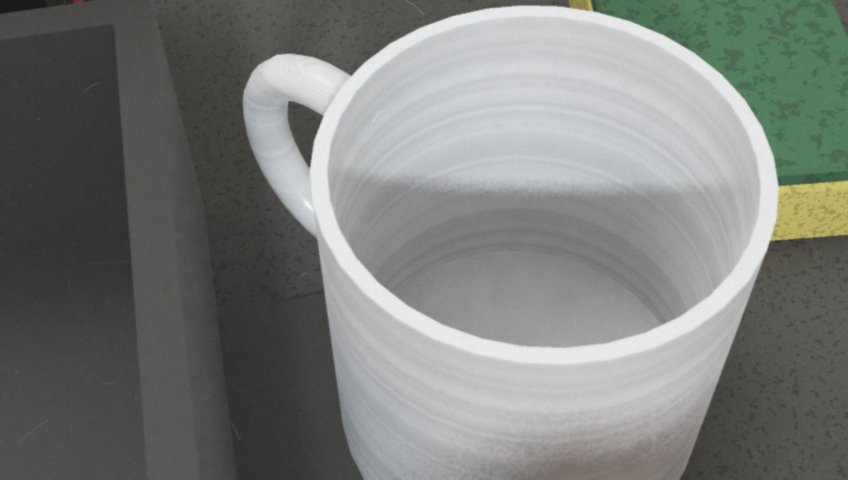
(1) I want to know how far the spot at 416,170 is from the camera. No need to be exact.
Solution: Around 265 mm.
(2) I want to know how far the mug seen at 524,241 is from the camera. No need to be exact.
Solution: Around 299 mm.
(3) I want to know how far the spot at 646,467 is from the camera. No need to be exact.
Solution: Around 234 mm.
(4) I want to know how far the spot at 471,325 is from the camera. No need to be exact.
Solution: Around 290 mm.
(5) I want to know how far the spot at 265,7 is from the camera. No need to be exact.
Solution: Around 366 mm.
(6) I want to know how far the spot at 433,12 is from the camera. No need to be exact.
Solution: Around 364 mm.
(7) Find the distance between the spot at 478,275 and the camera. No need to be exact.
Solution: Around 298 mm.
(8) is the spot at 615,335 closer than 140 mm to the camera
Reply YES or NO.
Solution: NO.
